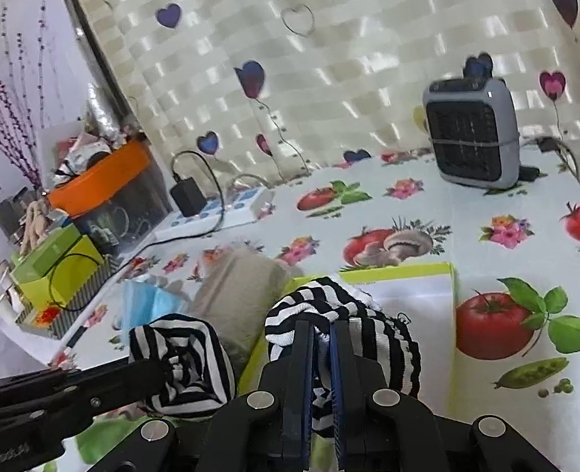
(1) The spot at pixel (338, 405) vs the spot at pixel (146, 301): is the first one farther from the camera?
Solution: No
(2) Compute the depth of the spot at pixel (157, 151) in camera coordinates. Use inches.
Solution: 24.4
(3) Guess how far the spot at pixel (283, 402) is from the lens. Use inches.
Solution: 2.9
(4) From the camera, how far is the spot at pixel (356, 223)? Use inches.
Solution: 14.5
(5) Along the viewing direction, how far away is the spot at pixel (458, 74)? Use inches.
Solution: 14.2
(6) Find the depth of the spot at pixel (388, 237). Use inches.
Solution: 12.7
